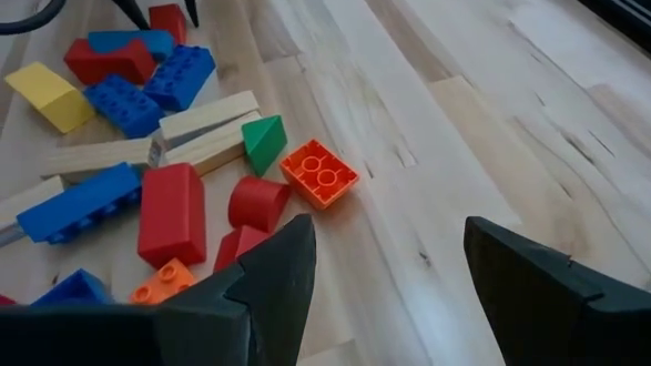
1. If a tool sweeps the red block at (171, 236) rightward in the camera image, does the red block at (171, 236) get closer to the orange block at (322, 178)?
yes
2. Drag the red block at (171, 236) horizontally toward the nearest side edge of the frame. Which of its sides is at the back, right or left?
right
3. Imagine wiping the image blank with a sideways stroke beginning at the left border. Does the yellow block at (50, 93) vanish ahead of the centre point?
yes
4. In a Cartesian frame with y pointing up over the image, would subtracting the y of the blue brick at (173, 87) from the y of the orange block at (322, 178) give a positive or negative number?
negative
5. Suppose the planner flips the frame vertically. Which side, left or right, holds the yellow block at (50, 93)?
left
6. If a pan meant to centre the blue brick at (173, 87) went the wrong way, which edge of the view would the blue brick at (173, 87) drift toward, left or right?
left
